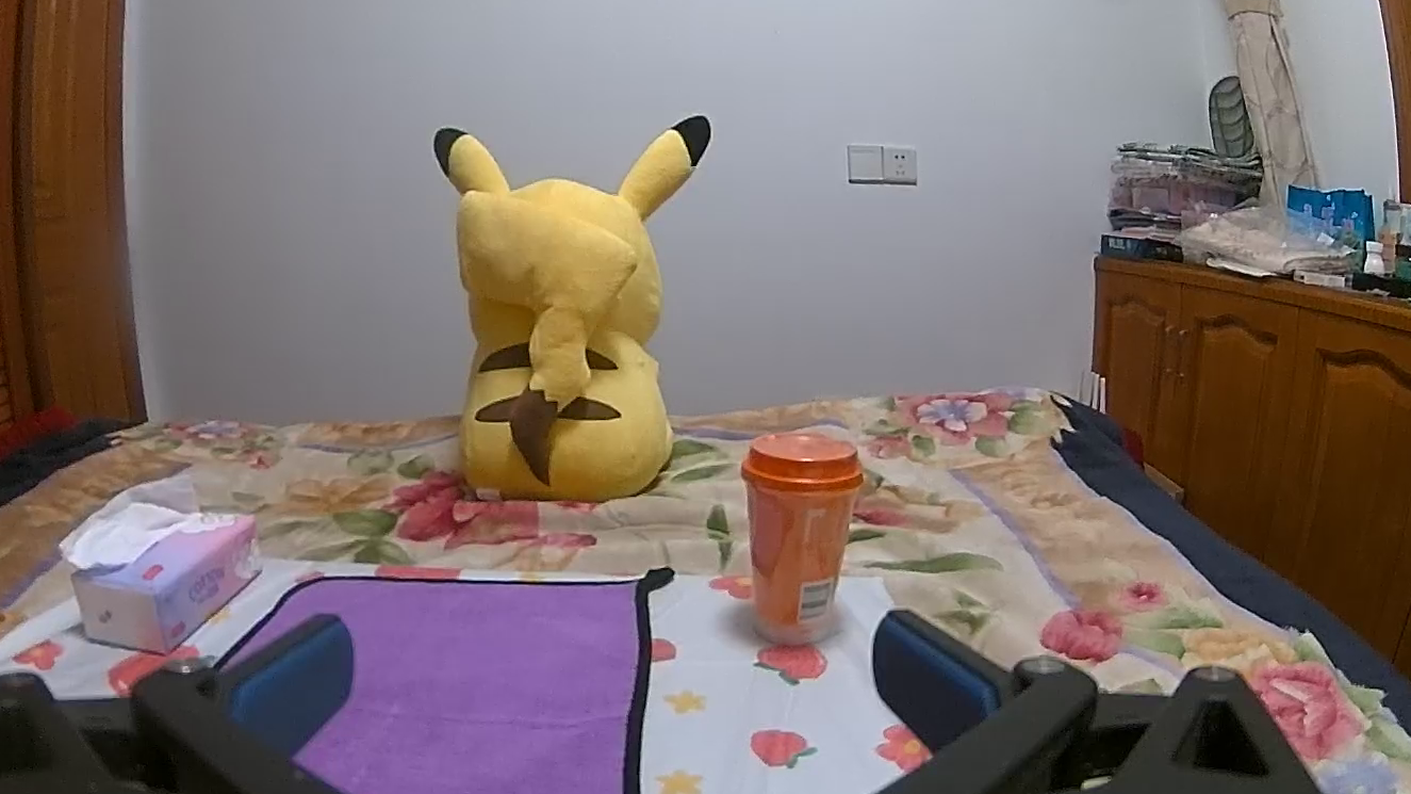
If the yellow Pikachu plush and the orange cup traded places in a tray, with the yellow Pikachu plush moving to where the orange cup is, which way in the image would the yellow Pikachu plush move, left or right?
Right

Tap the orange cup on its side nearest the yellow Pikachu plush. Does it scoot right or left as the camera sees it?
Right

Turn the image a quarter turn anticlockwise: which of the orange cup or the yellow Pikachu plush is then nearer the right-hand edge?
The orange cup

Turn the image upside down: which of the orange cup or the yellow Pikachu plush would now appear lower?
The yellow Pikachu plush

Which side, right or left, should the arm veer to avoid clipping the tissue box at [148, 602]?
Right

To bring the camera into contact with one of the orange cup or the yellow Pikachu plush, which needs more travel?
The yellow Pikachu plush

